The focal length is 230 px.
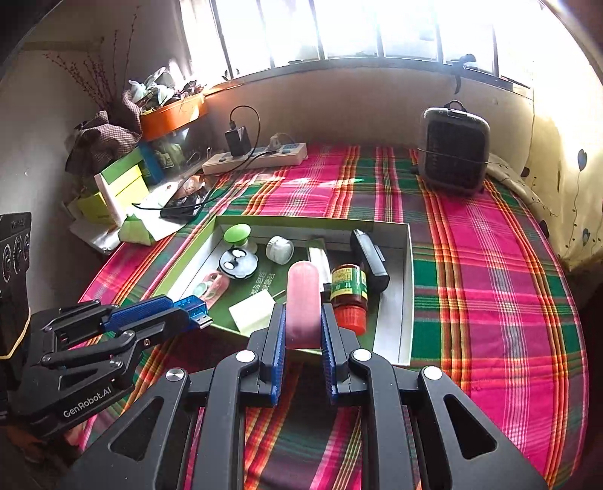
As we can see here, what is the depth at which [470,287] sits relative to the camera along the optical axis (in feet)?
0.63

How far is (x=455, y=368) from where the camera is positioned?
141mm

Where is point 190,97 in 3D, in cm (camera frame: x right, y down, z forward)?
(-31.2, -44.2, 49.6)

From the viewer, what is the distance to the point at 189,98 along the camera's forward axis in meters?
0.50

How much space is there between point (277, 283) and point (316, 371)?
0.10 meters

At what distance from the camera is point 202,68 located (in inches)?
20.33

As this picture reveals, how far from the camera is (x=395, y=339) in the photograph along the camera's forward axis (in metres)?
0.17

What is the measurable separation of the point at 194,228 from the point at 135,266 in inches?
4.83

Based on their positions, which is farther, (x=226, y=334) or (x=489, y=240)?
(x=489, y=240)

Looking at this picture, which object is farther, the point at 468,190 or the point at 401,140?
the point at 401,140

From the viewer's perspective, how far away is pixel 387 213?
29.7cm

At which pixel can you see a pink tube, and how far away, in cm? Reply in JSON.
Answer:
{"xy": [303, 302], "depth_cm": 11.6}

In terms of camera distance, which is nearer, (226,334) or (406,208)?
(226,334)

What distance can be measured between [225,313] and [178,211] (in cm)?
24.1

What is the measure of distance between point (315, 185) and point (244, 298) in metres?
0.24

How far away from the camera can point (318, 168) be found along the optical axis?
1.405 ft

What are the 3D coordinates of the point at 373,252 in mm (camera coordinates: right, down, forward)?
(70, 0, 212)

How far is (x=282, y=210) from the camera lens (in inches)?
13.38
